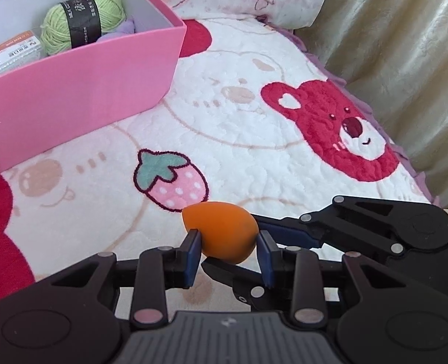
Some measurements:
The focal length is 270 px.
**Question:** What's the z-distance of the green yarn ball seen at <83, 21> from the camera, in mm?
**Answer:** Maybe 260 mm.

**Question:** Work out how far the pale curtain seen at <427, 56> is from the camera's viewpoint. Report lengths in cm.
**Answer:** Looks like 49.1 cm.

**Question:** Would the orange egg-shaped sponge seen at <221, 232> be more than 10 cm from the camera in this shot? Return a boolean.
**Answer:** true

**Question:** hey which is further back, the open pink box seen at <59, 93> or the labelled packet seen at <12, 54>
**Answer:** The labelled packet is more distant.

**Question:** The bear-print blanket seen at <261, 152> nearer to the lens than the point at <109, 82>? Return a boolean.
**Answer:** false

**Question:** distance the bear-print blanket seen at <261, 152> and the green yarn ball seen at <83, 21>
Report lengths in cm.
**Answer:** Around 27.5 cm, point to point.

